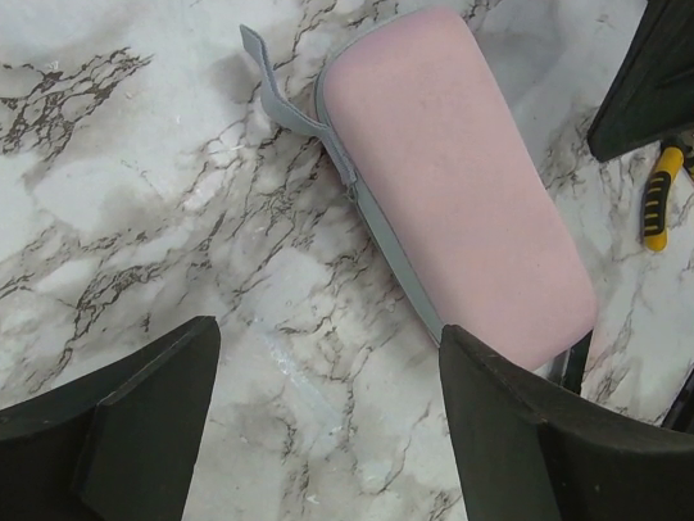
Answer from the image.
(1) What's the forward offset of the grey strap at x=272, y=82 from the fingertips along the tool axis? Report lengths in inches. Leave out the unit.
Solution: 5.4
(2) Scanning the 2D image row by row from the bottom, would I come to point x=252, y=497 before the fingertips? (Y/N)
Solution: Y
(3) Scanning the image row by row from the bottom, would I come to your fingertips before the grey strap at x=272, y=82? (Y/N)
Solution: Y
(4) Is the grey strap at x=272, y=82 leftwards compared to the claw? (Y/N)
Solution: Y
